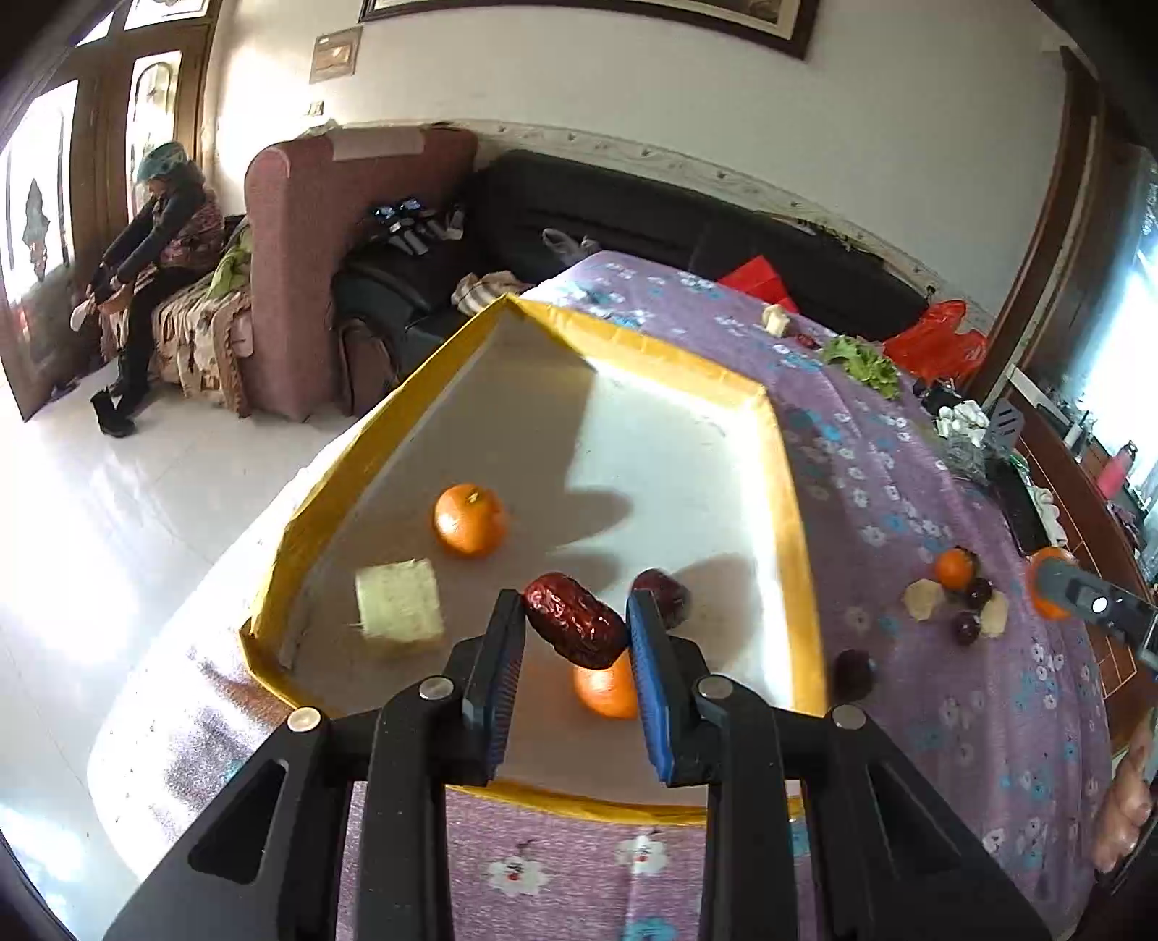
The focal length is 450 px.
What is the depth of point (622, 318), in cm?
47.2
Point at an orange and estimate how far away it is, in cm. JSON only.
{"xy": [468, 514], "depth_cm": 19.2}
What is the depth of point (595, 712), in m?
0.168
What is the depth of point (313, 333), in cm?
110.4
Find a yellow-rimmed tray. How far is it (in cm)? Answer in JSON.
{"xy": [624, 452], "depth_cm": 29.4}
